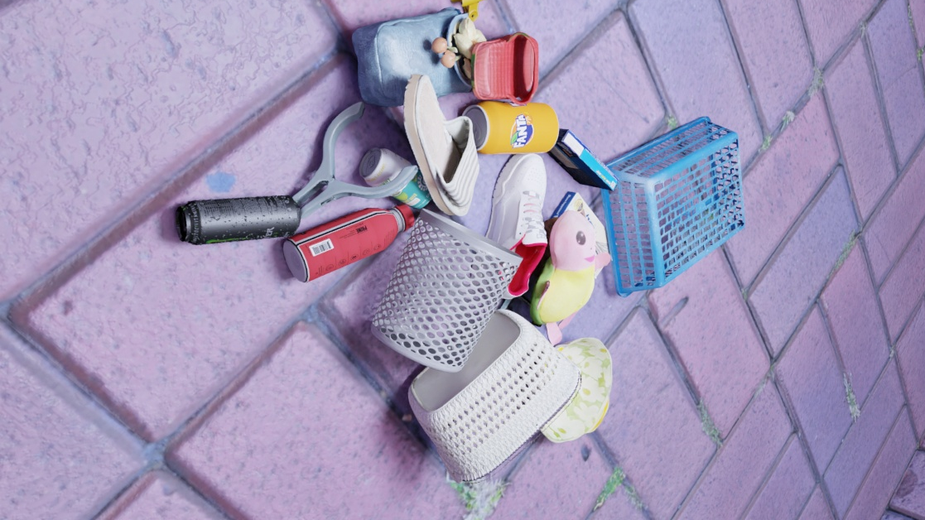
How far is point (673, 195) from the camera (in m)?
1.391
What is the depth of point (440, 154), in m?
1.003
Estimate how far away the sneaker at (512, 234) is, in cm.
118.7
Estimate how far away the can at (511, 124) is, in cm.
115.4
